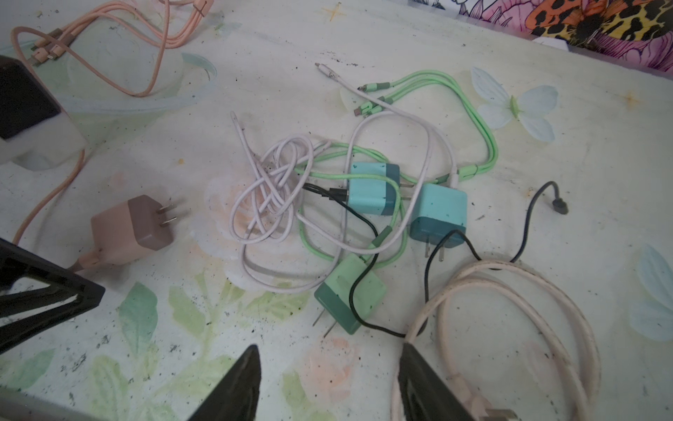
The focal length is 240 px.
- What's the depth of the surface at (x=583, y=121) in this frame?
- 27.1 centimeters
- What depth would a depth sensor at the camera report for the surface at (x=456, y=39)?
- 30.5 centimeters
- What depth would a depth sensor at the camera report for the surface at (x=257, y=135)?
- 25.2 centimeters
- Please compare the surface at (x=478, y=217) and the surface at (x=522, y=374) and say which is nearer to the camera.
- the surface at (x=522, y=374)
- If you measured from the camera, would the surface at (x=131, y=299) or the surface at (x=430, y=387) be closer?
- the surface at (x=430, y=387)
